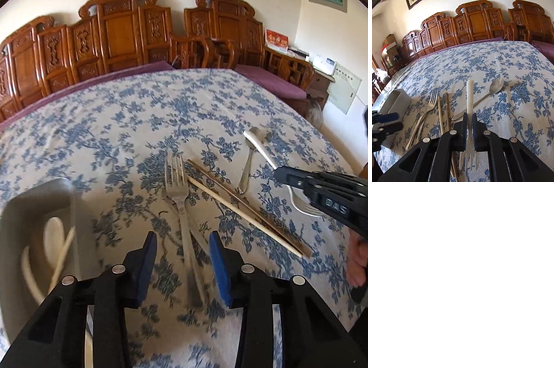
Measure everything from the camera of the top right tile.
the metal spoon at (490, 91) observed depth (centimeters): 18.8
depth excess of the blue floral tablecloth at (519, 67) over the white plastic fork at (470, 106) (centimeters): 9.4
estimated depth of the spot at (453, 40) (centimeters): 113.5
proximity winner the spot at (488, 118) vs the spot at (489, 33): spot at (488, 118)
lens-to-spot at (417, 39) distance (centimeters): 128.4
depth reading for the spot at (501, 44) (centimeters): 41.0
